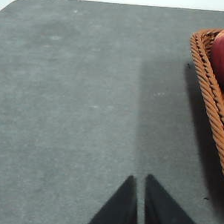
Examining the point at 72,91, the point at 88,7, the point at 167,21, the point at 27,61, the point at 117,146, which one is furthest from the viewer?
the point at 88,7

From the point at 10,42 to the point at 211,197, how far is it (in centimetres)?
38.7

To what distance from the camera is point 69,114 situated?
36.6cm

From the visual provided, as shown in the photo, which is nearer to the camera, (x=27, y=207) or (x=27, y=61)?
(x=27, y=207)

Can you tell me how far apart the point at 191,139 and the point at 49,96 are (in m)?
0.170

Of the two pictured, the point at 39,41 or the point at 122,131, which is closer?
the point at 122,131

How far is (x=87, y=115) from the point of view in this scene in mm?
365

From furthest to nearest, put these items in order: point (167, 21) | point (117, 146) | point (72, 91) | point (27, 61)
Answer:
1. point (167, 21)
2. point (27, 61)
3. point (72, 91)
4. point (117, 146)

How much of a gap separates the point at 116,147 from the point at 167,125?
0.065 meters

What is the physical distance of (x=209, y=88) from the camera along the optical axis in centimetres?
29.4

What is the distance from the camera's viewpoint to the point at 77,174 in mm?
292

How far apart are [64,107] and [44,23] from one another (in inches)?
10.89

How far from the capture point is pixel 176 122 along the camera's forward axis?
35.5 centimetres

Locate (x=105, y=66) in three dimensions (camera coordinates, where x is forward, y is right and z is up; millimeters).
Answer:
(463, -9, 63)

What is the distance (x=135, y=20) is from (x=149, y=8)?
0.266 feet

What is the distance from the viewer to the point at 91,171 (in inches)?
11.60

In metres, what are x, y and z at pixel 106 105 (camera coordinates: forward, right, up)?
(0.382, -0.006, 0.007)

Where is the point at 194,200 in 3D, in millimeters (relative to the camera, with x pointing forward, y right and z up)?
(267, 66, -71)

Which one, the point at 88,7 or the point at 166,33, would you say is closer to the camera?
the point at 166,33

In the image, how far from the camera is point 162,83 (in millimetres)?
426

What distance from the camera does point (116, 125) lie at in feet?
1.147

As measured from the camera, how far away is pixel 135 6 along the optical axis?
0.696 meters

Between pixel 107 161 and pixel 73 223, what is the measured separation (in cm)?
6.9
